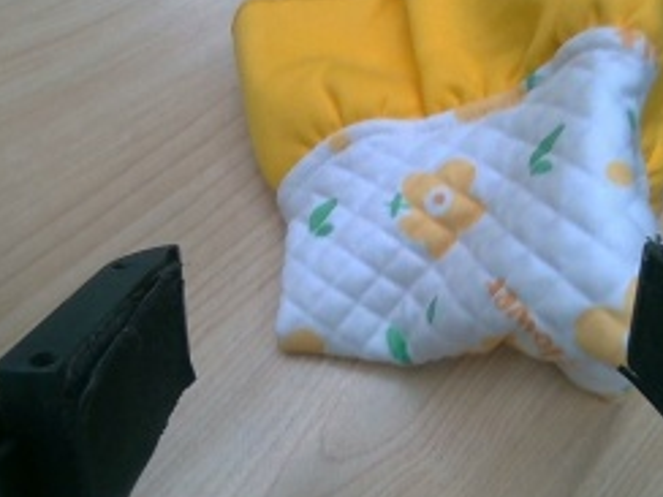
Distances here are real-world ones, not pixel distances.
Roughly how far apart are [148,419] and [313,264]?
0.361 feet

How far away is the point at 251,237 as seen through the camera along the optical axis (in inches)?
8.57

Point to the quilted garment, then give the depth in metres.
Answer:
(466, 256), 0.167 metres

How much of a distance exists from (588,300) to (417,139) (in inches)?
3.24

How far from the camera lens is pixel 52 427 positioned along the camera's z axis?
0.065 metres

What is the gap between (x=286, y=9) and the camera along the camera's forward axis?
219 millimetres

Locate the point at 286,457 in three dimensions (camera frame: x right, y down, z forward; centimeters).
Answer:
(-1.4, 6.4, 18.0)

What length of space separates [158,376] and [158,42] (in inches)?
8.56

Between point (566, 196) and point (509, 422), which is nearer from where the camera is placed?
point (566, 196)

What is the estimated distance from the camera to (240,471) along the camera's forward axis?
0.587 ft

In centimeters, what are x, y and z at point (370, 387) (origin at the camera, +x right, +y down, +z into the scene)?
(1.3, 4.5, 19.0)

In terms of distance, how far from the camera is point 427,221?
0.591 ft

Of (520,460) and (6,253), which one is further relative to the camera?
(6,253)

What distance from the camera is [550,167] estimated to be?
0.150 meters

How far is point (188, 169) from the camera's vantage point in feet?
0.764

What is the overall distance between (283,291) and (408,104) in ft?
0.251

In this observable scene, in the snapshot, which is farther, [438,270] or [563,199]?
[438,270]

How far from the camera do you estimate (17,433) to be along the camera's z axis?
0.066m
